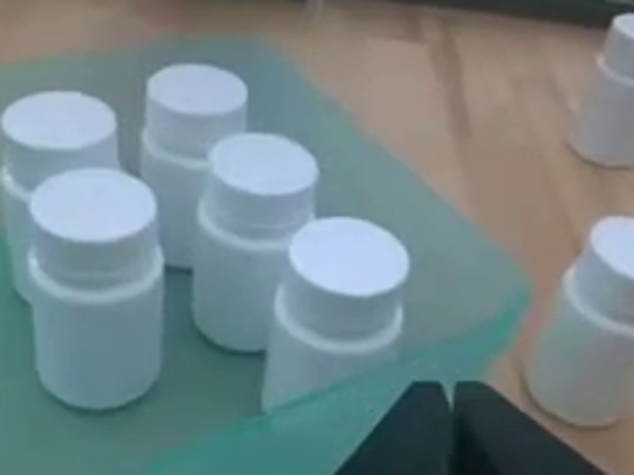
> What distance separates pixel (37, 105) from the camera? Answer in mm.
291mm
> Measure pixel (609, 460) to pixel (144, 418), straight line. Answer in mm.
162mm
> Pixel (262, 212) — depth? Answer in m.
0.274m
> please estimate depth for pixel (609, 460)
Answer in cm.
29.3cm
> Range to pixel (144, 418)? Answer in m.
0.282m
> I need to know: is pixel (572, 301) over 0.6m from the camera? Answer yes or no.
no
